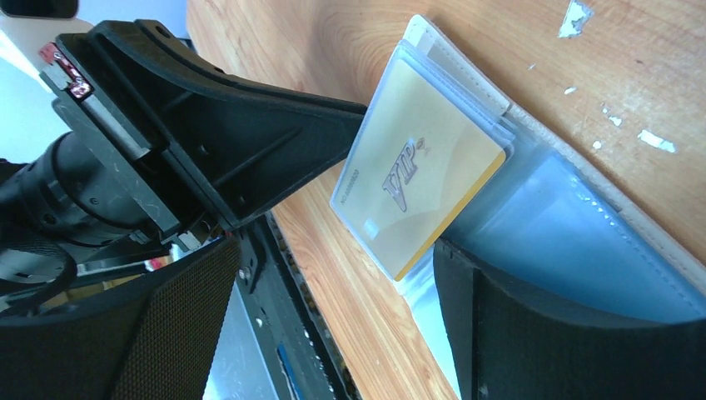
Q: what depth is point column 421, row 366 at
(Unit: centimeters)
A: 17.8 cm
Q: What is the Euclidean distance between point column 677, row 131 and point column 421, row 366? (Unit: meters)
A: 0.142 m
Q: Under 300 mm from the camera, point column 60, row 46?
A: yes
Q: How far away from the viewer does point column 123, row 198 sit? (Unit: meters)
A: 0.167 m
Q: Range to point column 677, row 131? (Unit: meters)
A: 0.088 m
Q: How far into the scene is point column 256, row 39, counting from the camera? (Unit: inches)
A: 11.7 in
